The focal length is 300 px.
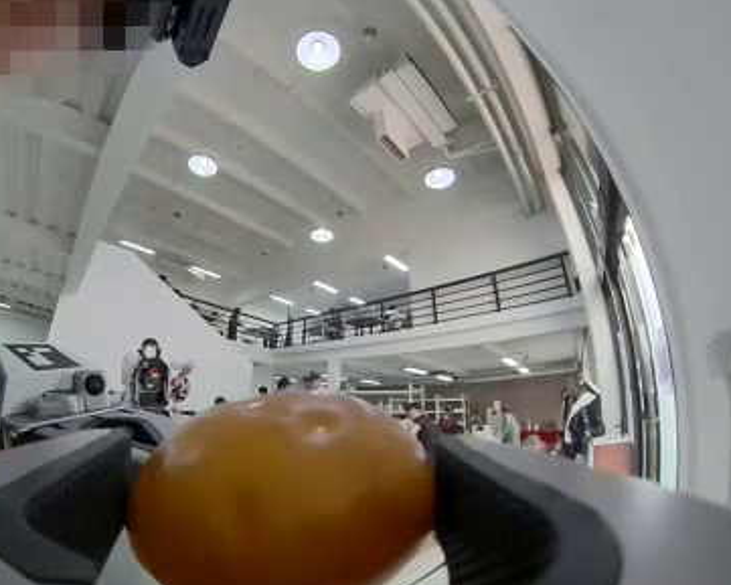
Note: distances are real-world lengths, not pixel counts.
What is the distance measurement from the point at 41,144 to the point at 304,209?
5312 millimetres

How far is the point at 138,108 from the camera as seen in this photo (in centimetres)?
99.6

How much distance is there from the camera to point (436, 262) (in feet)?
21.104

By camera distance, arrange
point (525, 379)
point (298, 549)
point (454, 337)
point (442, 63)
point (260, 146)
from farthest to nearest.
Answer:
point (525, 379) > point (454, 337) > point (260, 146) > point (442, 63) > point (298, 549)

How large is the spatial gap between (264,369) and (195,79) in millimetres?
6444

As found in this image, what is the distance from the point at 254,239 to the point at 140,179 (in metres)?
2.994

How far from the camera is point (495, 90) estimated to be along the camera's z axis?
143.09 inches

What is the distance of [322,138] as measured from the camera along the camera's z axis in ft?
16.144

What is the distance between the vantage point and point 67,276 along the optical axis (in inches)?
98.92

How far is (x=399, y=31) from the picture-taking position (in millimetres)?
3383

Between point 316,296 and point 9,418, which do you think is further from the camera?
point 316,296

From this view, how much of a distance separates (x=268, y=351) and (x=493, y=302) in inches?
205.63

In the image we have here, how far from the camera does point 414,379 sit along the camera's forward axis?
766.7cm

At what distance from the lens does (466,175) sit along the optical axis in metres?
6.084

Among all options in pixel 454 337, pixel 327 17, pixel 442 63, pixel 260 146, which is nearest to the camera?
pixel 327 17

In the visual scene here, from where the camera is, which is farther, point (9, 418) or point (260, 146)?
point (260, 146)

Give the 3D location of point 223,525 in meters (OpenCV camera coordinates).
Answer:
(-0.036, 0.067, 0.068)

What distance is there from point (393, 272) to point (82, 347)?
20.615 ft

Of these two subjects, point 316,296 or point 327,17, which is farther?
point 316,296

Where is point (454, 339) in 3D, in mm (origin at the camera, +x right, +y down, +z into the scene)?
(1663, 854, 5795)

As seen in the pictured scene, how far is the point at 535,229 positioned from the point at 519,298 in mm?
1359

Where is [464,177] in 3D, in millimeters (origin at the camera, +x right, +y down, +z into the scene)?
(2085, -2299, 6138)

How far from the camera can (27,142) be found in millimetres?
1090
